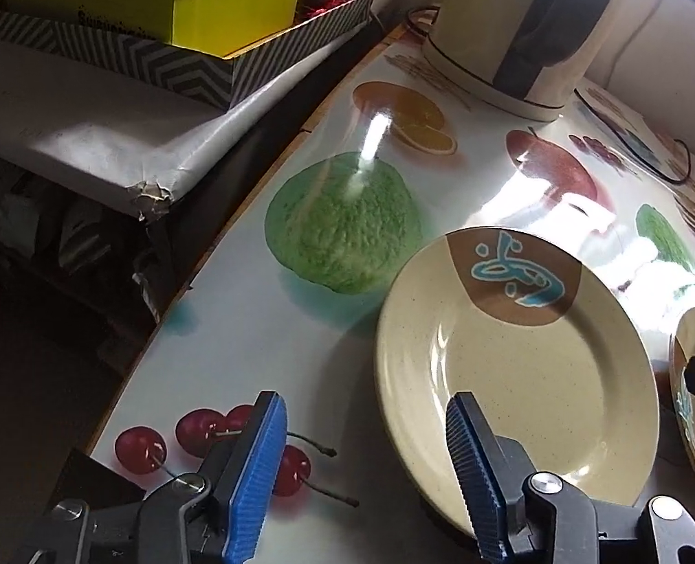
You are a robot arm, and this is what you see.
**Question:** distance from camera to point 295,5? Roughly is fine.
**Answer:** 0.30 m.

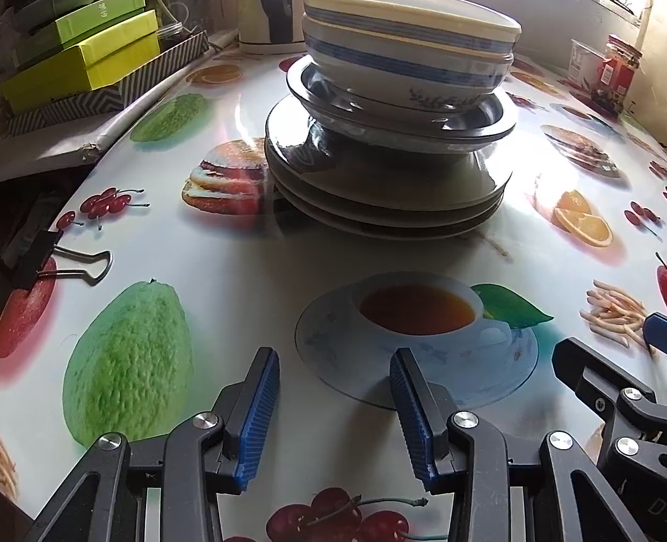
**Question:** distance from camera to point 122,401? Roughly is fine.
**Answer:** 0.11 m.

